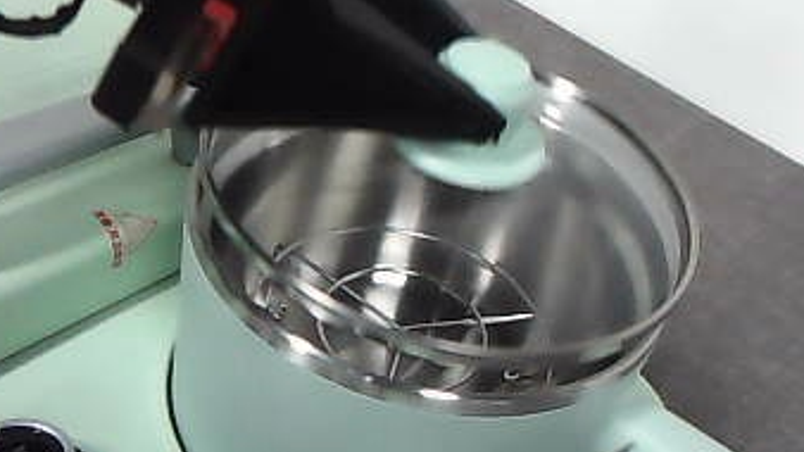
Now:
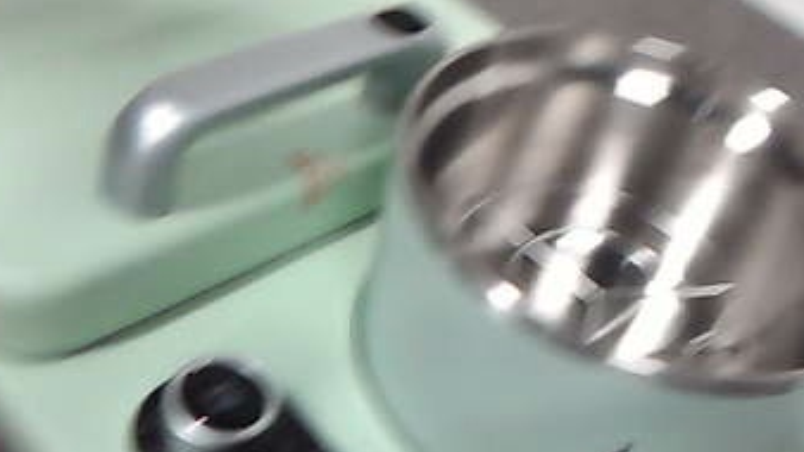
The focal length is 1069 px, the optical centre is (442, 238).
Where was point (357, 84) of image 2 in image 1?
[161, 138]
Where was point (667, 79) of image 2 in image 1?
hidden
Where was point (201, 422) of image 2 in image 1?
out of view
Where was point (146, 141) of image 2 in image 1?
out of view
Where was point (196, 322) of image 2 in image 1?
out of view
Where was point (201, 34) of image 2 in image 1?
[2, 99]
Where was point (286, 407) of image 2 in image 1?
out of view
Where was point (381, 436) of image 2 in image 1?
out of view
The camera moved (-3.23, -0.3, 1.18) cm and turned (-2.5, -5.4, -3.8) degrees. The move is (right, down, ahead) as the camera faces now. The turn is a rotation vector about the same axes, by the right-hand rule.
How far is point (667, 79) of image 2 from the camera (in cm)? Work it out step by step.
Same point in image 1: hidden, so can't triangulate
Estimated depth ≈ 37.8 cm
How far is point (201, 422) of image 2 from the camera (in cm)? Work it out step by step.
Same point in image 1: out of view, so can't triangulate
Estimated depth ≈ 30.8 cm
